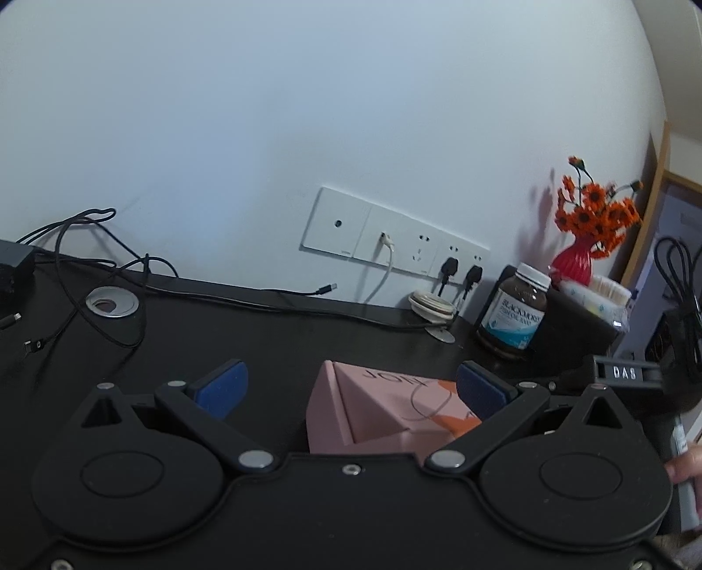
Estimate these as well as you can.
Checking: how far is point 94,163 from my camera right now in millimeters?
279 mm
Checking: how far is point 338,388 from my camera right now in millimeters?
205 mm
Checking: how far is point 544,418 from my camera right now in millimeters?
79 mm
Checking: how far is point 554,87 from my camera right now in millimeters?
580 mm
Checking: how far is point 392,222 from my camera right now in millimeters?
520 mm
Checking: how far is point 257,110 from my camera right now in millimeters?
356 mm
